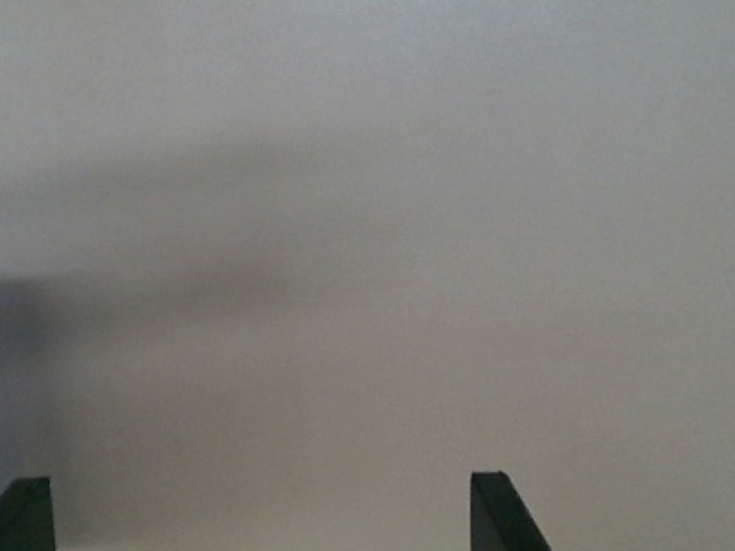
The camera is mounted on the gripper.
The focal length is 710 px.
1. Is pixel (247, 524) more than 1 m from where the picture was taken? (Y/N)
N.
